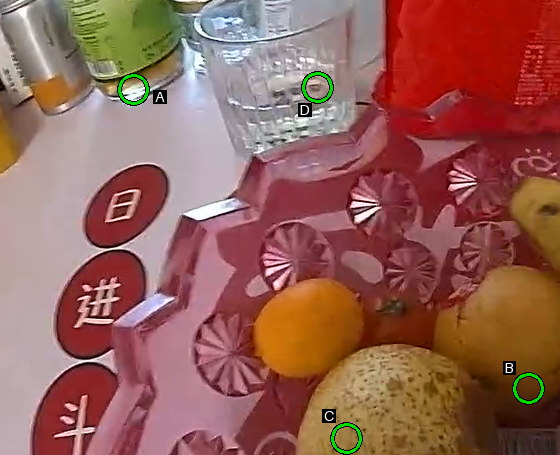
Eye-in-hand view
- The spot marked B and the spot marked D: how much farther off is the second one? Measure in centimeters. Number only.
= 11.2
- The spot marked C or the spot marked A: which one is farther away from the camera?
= spot marked A
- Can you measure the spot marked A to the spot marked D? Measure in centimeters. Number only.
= 16.8
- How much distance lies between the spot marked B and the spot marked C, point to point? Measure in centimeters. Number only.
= 6.7
